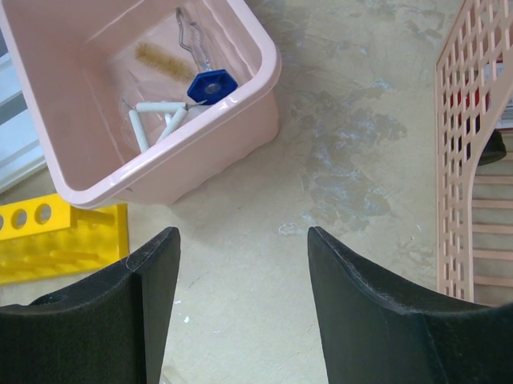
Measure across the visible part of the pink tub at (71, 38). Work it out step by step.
True size ~ 23.0 cm
Edge pixels: (27, 104), (275, 104)
Size in the image = 275 - 27 = 248 px
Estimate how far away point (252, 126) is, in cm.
33.7
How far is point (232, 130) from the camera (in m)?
0.312
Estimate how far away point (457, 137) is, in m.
0.288
